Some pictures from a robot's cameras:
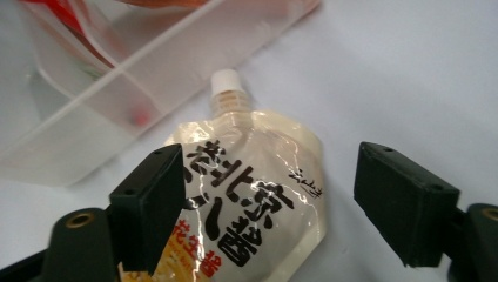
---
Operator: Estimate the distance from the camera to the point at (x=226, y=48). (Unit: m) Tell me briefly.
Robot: The camera is 0.142 m from the point at (x=226, y=48).
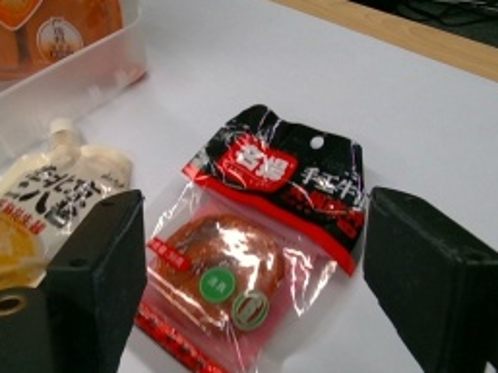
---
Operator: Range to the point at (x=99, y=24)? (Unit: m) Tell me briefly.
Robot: Somewhere near 0.310 m.
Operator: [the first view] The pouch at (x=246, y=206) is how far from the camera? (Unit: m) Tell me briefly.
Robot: Maybe 0.108 m.
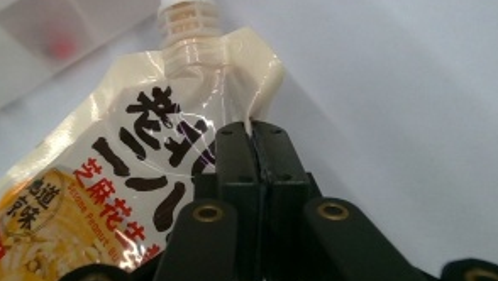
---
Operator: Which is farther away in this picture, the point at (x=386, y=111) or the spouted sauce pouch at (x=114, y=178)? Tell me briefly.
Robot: The point at (x=386, y=111) is farther.
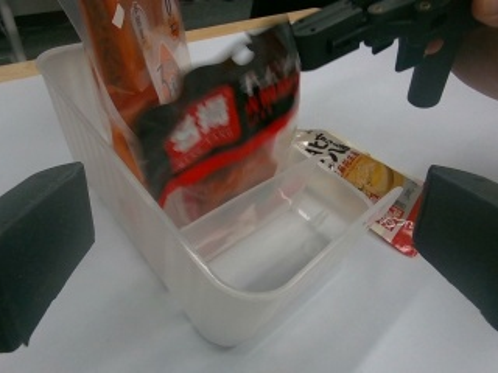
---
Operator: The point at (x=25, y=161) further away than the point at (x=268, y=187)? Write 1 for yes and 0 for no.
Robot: 1
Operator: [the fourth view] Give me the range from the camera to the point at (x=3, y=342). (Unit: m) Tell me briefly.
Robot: Somewhere near 0.058 m.
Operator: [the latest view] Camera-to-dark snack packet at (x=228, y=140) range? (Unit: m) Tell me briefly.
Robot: Estimated at 0.180 m.
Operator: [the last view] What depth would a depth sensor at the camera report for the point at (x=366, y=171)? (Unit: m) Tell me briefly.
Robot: That's 0.317 m.
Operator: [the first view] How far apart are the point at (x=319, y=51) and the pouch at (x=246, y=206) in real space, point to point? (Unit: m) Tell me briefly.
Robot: About 0.105 m apart.
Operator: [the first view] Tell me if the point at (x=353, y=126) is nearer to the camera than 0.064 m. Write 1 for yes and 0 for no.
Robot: 0
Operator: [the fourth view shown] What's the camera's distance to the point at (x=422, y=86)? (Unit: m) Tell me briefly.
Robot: Somewhere near 0.251 m.
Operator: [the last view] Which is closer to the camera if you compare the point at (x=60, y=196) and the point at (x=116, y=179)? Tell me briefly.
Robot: Going with the point at (x=60, y=196).
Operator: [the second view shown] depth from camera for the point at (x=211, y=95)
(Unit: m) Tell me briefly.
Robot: Roughly 0.326 m from the viewpoint.
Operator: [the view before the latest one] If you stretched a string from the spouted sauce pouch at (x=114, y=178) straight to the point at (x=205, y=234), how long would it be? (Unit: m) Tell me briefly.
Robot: Approximately 0.065 m.
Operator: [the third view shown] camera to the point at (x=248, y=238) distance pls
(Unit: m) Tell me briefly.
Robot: That's 0.077 m.
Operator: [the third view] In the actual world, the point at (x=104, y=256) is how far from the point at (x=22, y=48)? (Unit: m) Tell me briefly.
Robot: About 0.075 m, straight-line.
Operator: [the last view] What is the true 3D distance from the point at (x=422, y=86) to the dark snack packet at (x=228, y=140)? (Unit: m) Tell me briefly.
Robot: Close to 0.162 m.
